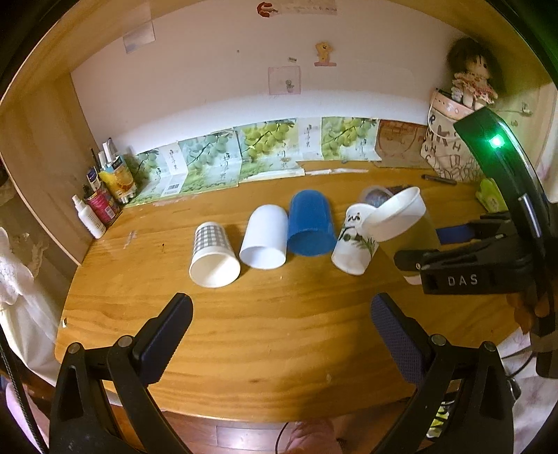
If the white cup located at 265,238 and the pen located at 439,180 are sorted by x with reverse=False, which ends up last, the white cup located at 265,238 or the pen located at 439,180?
the pen
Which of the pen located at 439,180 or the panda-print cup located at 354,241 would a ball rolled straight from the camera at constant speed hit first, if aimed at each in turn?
the panda-print cup
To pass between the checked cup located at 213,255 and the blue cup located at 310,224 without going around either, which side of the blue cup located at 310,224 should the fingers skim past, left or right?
left
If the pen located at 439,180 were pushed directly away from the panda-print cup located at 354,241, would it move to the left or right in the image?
right
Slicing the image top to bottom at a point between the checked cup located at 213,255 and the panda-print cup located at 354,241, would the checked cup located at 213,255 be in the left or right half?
left
